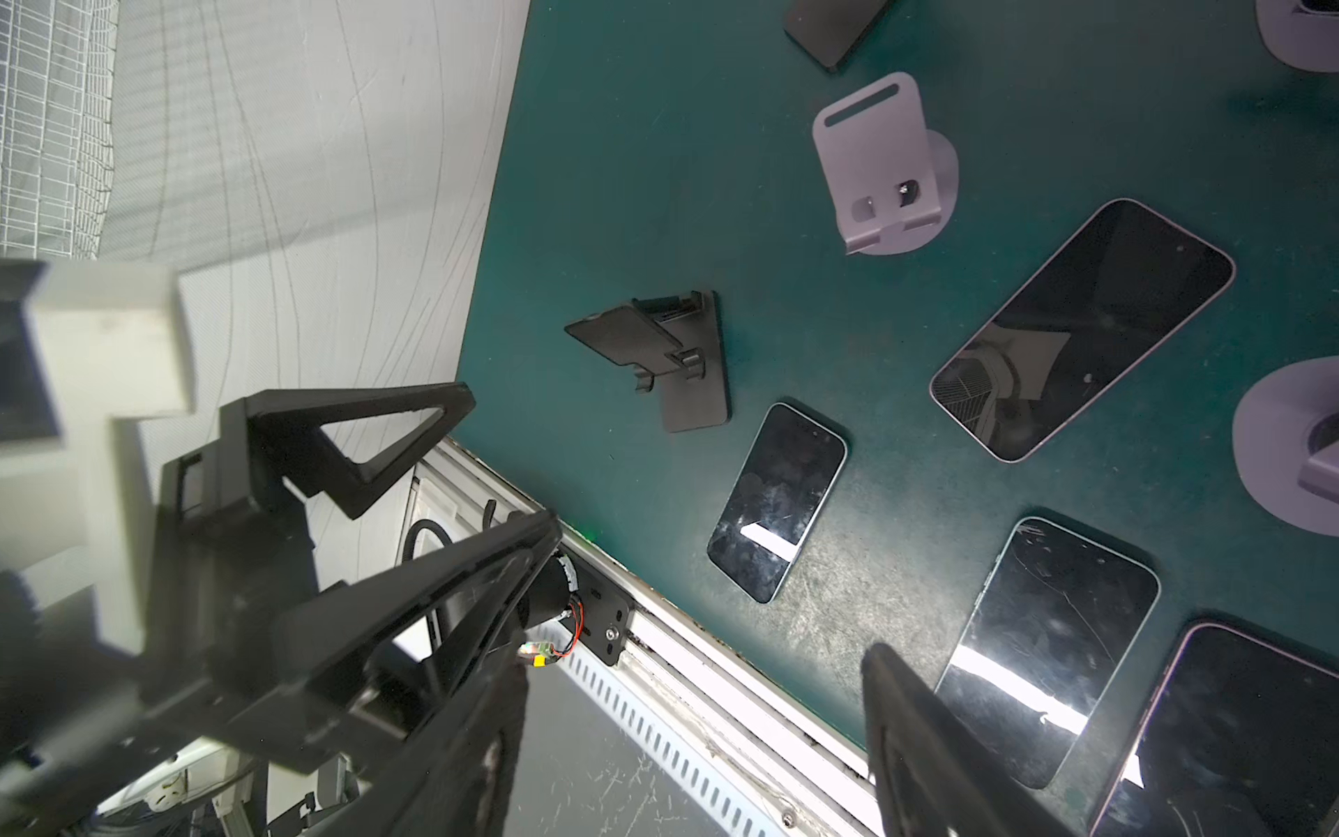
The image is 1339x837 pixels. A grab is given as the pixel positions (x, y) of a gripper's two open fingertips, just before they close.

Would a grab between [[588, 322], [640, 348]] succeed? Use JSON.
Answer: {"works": false, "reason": "slips"}

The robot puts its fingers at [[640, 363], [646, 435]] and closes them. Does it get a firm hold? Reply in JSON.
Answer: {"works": false, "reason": "finger_hits_object"}

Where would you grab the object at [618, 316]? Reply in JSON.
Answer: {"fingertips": [[620, 292], [623, 372]]}

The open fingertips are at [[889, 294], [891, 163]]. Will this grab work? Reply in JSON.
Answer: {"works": false, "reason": "finger_hits_object"}

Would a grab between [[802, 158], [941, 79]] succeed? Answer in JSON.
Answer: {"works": true}

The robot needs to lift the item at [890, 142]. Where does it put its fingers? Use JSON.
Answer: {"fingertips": [[816, 179], [943, 128]]}

